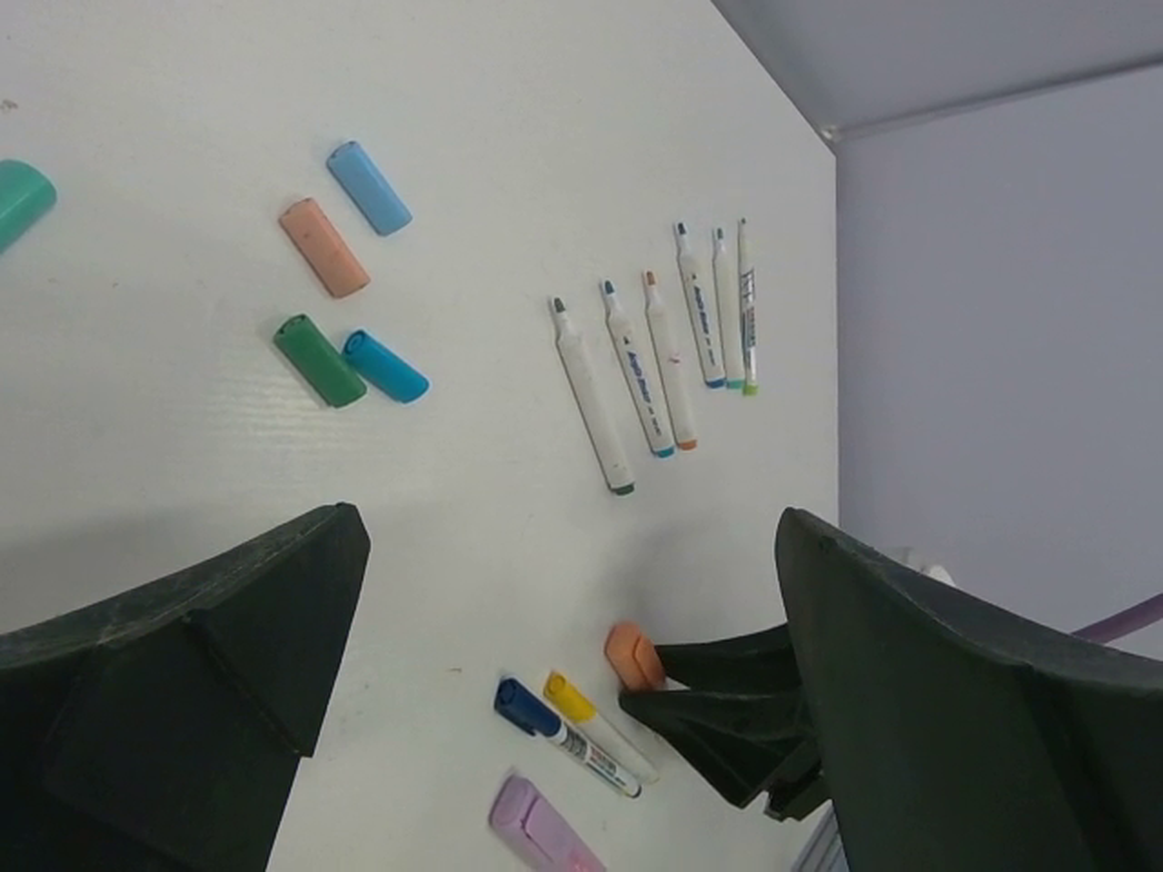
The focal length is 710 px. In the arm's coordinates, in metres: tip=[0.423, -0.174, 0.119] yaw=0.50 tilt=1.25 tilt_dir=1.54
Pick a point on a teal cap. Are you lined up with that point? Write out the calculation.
Teal cap: pixel (22, 209)
Where the gripper would land if lowered vertically: (261, 508)
Offset right in the image: about -0.066 m
Offset up in the image: about 0.065 m
Image right, in the arm's axes = (cos(yaw), sin(yaw)) = (cos(0.50), sin(0.50)) = (0.878, 0.479)
Image up, in the arm's axes = (-sin(yaw), cos(yaw)) = (-0.479, 0.878)
Move = offset right * image right + offset up * image up = -0.066 * (0.878, 0.479) + 0.065 * (-0.479, 0.878) = (-0.089, 0.025) m
Goal = tip + move = (0.423, -0.174) + (-0.089, 0.025) = (0.334, -0.149) m
Length of the move = sqrt((-0.089)^2 + 0.025^2) = 0.092 m
Lined up (within 0.02 m)? 0.092 >= 0.02, so no
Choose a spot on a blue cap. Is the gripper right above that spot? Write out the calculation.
Blue cap: pixel (515, 703)
Where the gripper would land if lowered vertically: (261, 508)
Offset right in the image: about 0.115 m
Offset up in the image: about -0.083 m
Image right, in the arm's axes = (cos(yaw), sin(yaw)) = (cos(0.50), sin(0.50)) = (0.878, 0.479)
Image up, in the arm's axes = (-sin(yaw), cos(yaw)) = (-0.479, 0.878)
Move = offset right * image right + offset up * image up = 0.115 * (0.878, 0.479) + (-0.083) * (-0.479, 0.878) = (0.141, -0.018) m
Goal = tip + move = (0.423, -0.174) + (0.141, -0.018) = (0.564, -0.192) m
Length of the move = sqrt(0.141^2 + (-0.018)^2) = 0.142 m
Lined up (within 0.02 m)? 0.142 >= 0.02, so no
